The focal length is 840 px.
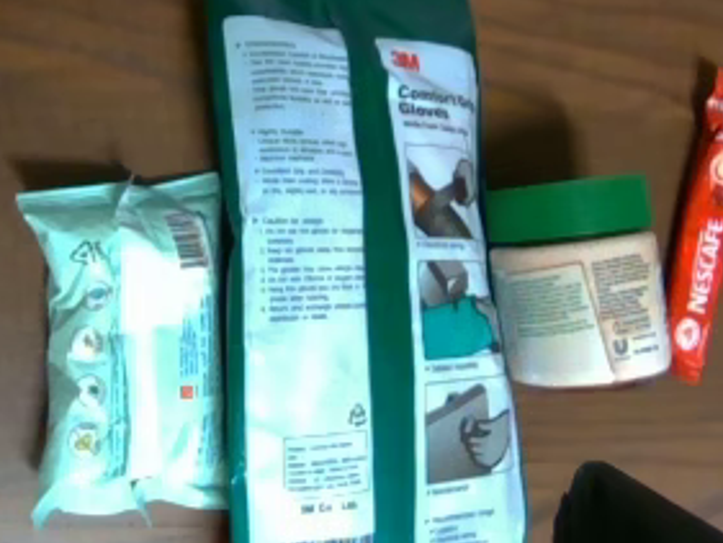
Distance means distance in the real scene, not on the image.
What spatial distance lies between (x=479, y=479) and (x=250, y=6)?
0.20m

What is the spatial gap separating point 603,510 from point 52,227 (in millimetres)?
241

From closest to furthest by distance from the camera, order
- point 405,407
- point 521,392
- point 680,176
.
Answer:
point 405,407
point 521,392
point 680,176

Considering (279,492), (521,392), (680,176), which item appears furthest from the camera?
(680,176)

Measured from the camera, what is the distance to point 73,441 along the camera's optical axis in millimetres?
286

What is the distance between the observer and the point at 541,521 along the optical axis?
41.3 centimetres

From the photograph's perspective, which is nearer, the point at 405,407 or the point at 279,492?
the point at 279,492

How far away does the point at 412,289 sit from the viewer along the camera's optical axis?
0.33 m

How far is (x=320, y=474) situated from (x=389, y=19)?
0.18 m

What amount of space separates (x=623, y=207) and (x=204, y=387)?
6.99 inches

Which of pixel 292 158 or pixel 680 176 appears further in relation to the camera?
pixel 680 176

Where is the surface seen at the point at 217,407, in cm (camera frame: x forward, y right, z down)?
(31.2, -5.5, 5.1)

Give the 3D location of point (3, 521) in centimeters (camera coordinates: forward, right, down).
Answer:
(30.4, -13.5, 9.5)

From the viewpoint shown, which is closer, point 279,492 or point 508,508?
point 279,492

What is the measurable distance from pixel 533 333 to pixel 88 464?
0.18 metres

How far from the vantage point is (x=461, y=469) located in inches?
13.29

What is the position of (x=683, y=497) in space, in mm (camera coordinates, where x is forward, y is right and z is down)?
(449, 153, 109)

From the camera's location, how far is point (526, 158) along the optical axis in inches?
16.12

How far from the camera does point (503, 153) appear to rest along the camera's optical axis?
1.324 feet

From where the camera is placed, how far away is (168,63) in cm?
33.2

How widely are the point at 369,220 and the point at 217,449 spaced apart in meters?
0.10

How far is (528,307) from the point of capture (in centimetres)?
35.4

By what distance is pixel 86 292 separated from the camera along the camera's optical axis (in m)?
0.29
